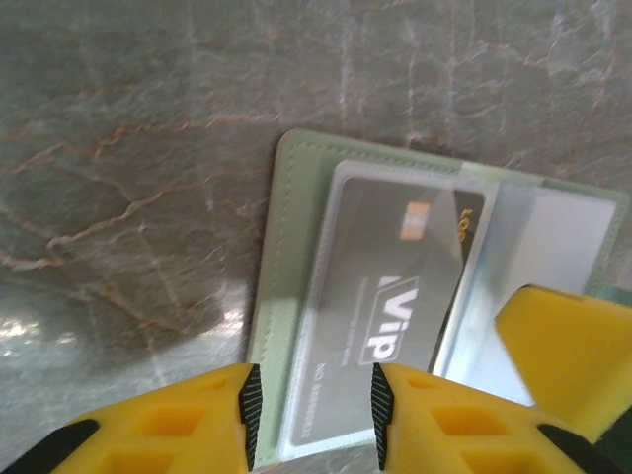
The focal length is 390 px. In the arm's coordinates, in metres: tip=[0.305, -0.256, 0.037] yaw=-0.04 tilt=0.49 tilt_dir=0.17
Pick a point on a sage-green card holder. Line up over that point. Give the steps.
Sage-green card holder: at (538, 212)
Spot straight below the gripper: (277, 330)
Gap right in the image ≈ 0.100 m
Gap up in the image ≈ 0.023 m
Image right, in the arm's axes = (cos(yaw), sin(yaw)) = (cos(-0.04), sin(-0.04)) = (0.999, -0.040)
Image up, in the arm's axes = (-sin(yaw), cos(yaw)) = (0.040, 0.999)
Move = gap right · image right + gap up · image up = 0.100 · (0.999, -0.040) + 0.023 · (0.040, 0.999) = (0.101, 0.019) m
Goal = tip + move = (0.305, -0.256) + (0.101, 0.019) = (0.406, -0.237) m
Distance to move = √(0.101² + 0.019²) = 0.103 m
Lined up already (within 0.02 m)? 0.103 ≥ 0.02, so no
